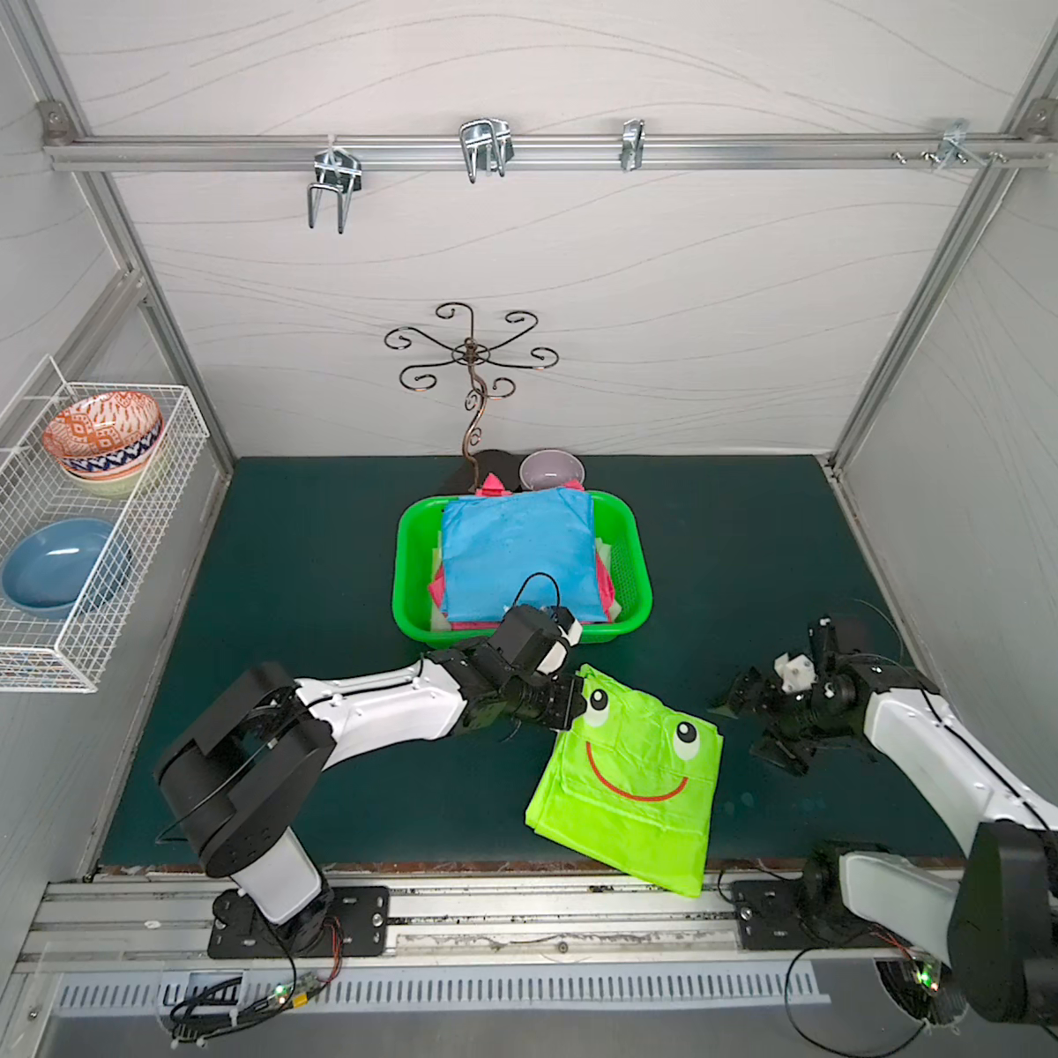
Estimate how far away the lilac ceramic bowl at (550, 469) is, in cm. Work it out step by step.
Endpoints: (517, 469), (584, 469)
True span ≈ 12.1 cm
Span in the image = 584 - 517 = 67 px
Focal length ≈ 650 px
Depth = focal length · true span / span in the image = 650 · 12.1 / 67 = 117.4 cm
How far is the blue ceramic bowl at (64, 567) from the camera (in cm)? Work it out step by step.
Endpoints: (0, 567), (129, 567)
True span ≈ 13.6 cm
Span in the image = 129 - 0 = 129 px
Depth = focal length · true span / span in the image = 650 · 13.6 / 129 = 68.5 cm
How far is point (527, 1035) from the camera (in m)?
0.692
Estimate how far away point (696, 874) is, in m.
0.779
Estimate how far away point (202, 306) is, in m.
1.001
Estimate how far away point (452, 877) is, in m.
0.797
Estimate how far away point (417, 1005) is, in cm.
70.6
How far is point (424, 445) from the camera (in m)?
1.265
